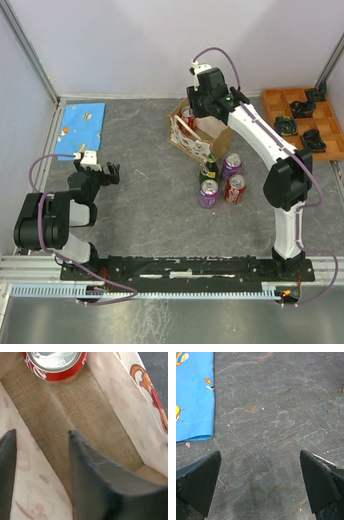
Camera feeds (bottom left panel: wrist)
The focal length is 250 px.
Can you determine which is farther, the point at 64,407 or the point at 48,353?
the point at 64,407

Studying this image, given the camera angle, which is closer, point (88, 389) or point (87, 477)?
point (87, 477)

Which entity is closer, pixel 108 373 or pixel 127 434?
pixel 108 373

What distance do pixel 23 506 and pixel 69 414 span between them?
0.478 feet

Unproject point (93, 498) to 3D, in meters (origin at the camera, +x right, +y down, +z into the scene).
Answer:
(0.003, 0.019, 0.079)

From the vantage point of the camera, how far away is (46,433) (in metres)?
0.341

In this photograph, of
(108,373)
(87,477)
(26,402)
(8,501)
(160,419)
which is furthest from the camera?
(26,402)

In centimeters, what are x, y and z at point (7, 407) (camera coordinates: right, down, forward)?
(-9.3, -3.4, 29.0)

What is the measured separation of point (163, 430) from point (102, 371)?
0.351 feet

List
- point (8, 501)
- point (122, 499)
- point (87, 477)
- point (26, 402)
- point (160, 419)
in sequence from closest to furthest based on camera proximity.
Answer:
point (122, 499) → point (87, 477) → point (8, 501) → point (160, 419) → point (26, 402)

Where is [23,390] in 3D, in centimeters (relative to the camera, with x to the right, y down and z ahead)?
(-8.3, -6.2, 33.1)

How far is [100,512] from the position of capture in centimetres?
7.0

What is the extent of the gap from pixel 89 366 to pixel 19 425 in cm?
12.1

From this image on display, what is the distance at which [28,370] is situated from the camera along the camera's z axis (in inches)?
12.93

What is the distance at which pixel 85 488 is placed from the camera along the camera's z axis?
0.093m

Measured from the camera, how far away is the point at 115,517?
0.058 meters

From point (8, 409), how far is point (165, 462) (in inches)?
7.24

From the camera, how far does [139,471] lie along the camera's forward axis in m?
0.341

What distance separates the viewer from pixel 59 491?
322mm

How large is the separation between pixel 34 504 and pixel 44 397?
0.147 metres

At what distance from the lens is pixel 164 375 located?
34.4 cm

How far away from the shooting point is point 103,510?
67 mm

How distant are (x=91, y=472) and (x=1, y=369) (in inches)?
8.87
